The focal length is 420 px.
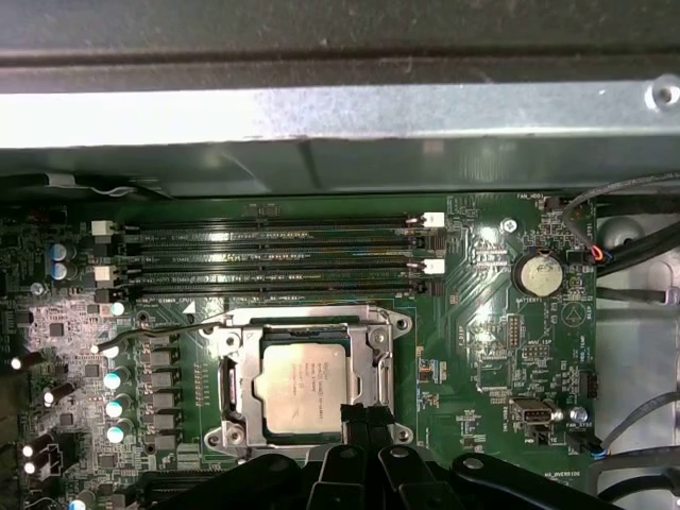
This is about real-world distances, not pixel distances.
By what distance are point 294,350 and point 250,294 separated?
0.034 m

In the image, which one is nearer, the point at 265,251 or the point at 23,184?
the point at 23,184

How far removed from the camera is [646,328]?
0.221m

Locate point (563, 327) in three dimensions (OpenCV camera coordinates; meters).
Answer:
(0.110, 0.033, 0.206)

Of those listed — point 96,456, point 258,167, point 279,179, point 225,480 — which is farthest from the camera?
point 96,456

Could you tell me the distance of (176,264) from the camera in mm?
202

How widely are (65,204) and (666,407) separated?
12.78 inches

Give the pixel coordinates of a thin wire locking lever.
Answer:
[159,332]

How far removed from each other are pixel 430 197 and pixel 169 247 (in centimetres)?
12.8

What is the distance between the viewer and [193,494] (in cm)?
9.2

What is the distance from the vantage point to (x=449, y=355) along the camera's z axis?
8.11 inches

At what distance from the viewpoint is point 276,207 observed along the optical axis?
0.201 metres

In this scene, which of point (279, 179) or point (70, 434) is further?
point (70, 434)

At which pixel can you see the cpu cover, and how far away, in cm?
[236,374], 19.8 cm

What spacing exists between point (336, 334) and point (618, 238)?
0.510ft

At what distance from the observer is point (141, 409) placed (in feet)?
0.676

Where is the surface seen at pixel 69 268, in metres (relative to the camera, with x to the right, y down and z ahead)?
(-0.128, 0.004, 0.197)

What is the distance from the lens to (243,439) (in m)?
0.201

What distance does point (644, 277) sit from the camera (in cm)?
22.2
